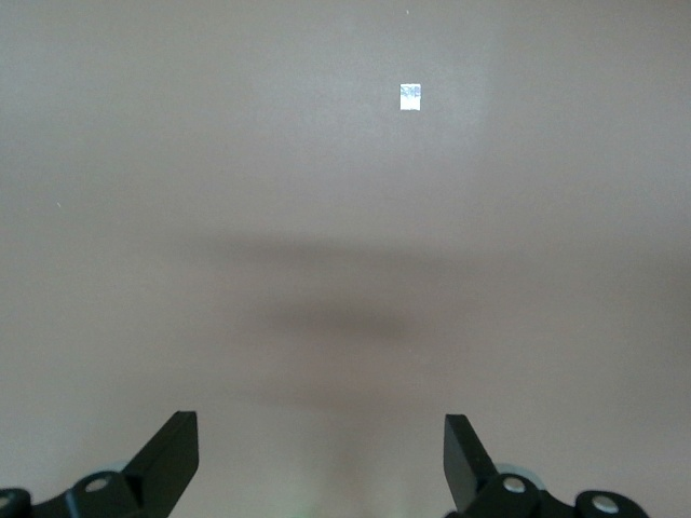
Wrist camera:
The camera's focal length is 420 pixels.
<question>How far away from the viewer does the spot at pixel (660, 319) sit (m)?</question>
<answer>The depth at the spot at pixel (660, 319) is 0.561 m.</answer>
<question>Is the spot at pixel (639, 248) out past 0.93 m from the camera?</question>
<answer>no</answer>
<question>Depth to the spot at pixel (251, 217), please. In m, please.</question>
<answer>The spot at pixel (251, 217) lies at roughly 0.546 m from the camera.</answer>
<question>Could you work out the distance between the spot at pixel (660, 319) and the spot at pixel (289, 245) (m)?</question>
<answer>The distance from the spot at pixel (660, 319) to the spot at pixel (289, 245) is 0.509 m.</answer>
